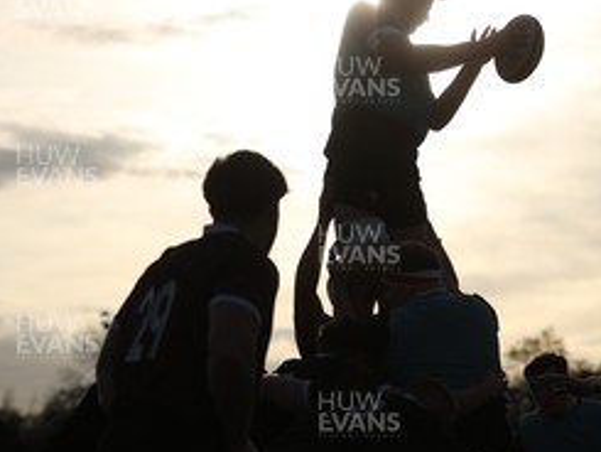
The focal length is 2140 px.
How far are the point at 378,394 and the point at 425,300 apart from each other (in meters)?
1.44

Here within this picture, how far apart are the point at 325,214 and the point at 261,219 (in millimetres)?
4057

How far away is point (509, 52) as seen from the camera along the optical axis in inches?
442

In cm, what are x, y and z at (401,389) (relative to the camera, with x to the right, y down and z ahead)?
(48, 78, 1022)

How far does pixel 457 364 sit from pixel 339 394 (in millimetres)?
1343

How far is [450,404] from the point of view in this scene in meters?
10.2

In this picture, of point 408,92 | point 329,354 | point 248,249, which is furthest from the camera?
point 408,92

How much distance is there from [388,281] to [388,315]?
0.51 m

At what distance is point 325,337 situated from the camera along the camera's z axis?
9911 mm

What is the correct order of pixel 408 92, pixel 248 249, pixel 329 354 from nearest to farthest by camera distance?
pixel 248 249 < pixel 329 354 < pixel 408 92

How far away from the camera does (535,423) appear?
13728mm

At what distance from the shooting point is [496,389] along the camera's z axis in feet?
34.6

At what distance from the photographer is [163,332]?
7.66 m

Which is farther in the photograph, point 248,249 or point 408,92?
point 408,92

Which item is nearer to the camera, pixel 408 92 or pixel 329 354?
pixel 329 354

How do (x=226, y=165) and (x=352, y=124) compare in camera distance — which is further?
(x=352, y=124)

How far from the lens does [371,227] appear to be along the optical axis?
38.5 feet

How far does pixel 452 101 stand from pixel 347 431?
9.52 ft

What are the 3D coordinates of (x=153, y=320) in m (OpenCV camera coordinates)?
(-0.53, 0.34, 7.72)

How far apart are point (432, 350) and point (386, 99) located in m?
1.64

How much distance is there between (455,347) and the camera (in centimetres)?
1065

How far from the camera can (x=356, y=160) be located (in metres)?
11.8

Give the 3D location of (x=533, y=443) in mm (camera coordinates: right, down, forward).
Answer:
(1498, 1396, 13731)
